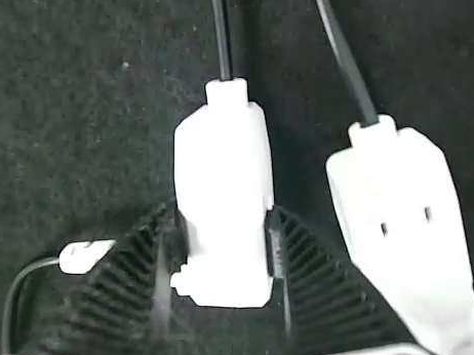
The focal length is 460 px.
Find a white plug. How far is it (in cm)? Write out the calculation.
Position in the image: (224, 154)
Edge pixels: (222, 80), (222, 307)
Apparent size = 307 - 80 = 227 px
True size: about 6.0 cm
Depth = focal length * true size / apparent size = 460 * 6.0 / 227 = 12.2 cm
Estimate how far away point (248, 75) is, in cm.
12.7
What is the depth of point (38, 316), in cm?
15.8
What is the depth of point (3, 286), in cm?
15.4
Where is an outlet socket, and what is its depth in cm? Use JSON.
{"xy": [405, 214], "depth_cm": 11.6}
